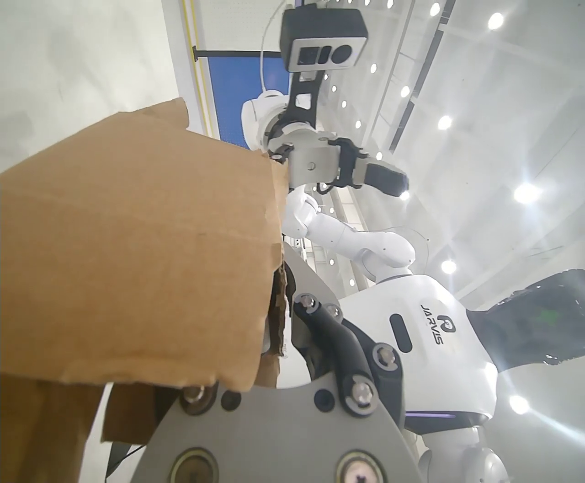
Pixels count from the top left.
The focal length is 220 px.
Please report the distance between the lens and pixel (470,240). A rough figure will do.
Approximately 13 feet
